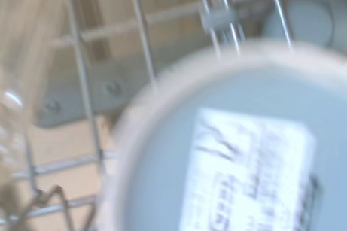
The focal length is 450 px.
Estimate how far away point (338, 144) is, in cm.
11.0
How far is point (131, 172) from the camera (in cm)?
10.8
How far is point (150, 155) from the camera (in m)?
0.11
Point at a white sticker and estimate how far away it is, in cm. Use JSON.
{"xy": [246, 180], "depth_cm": 11.0}
